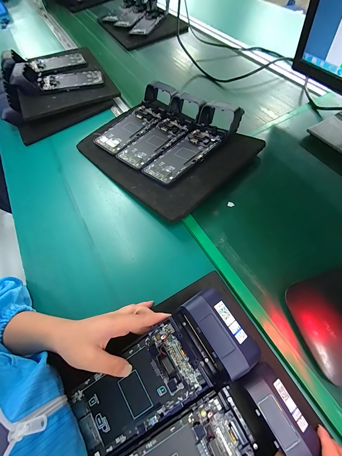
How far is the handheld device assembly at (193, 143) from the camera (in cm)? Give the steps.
Opposite edges: (239, 107), (164, 184)
Physical span ≈ 20.8 cm
Span in the image = √((239 − 164)² + (184 − 107)²) = 107 px
Focal length ≈ 210 px
Distance = focal length × physical span / span in the image = 210 × 20.8 / 107 = 40.8 cm
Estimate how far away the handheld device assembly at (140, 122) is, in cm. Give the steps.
Opposite edges: (170, 86), (106, 151)
Physical span ≈ 20.8 cm
Span in the image = √((170 − 106)² + (151 − 86)²) = 91 px
Distance = focal length × physical span / span in the image = 210 × 20.8 / 91 = 48.0 cm
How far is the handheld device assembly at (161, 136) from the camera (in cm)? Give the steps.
Opposite edges: (196, 98), (130, 166)
Physical span ≈ 20.0 cm
Span in the image = √((196 − 130)² + (166 − 98)²) = 95 px
Distance = focal length × physical span / span in the image = 210 × 20.0 / 95 = 44.2 cm
